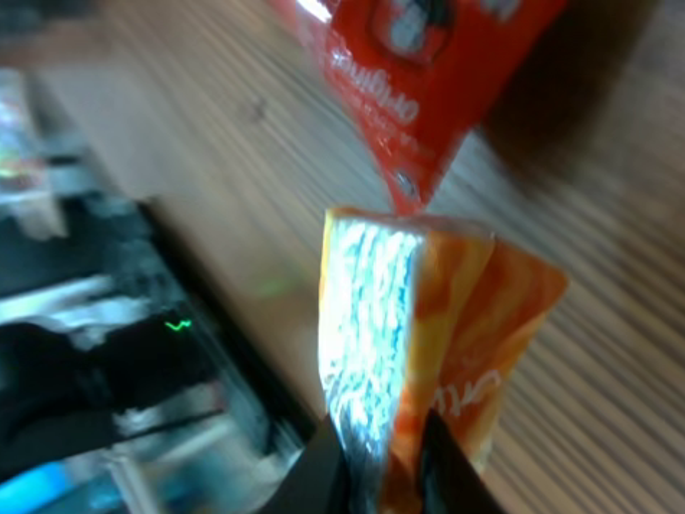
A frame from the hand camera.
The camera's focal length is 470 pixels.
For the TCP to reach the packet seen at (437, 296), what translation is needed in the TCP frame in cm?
1 right, 4 up, 1 back
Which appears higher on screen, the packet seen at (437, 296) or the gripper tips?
the packet seen at (437, 296)
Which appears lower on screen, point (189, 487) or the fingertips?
point (189, 487)
